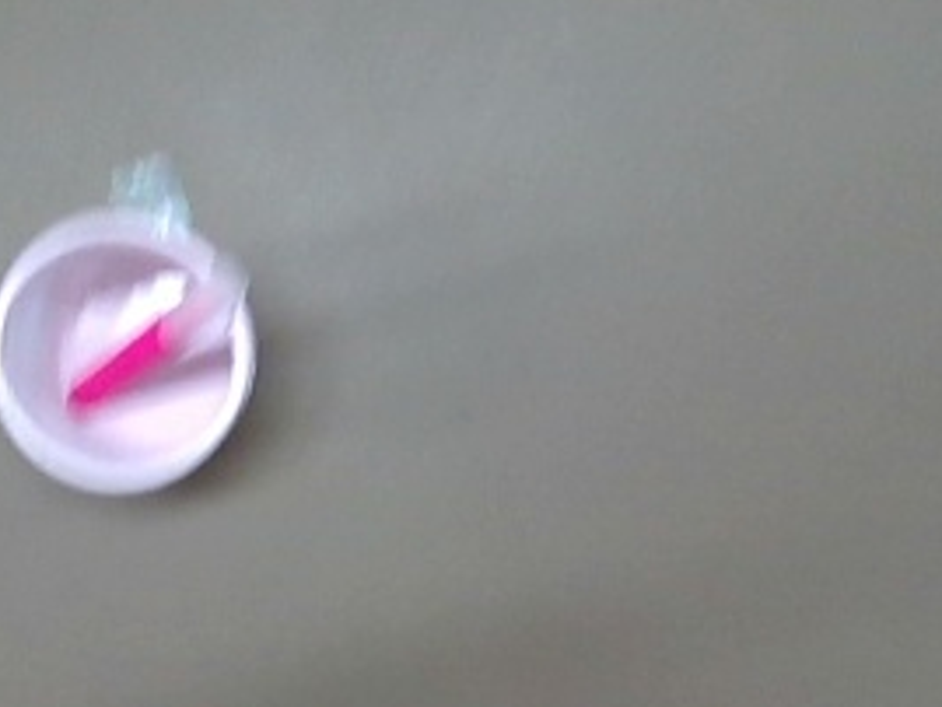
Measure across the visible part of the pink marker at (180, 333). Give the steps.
Real size ~ 8.1 cm
Endpoints: (84, 412), (244, 282)
Size in pixels = sqrt((244 - 84)**2 + (412 - 282)**2) = 206 px
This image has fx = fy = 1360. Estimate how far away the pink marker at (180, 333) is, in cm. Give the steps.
Depth = focal length * real size / size in pixels = 1360 * 8.1 / 206 = 53.5 cm
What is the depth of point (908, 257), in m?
0.540
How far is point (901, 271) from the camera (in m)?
0.542
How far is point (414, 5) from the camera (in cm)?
53.5
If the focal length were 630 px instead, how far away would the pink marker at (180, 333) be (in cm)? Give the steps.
Depth = focal length * real size / size in pixels = 630 * 8.1 / 206 = 24.8 cm
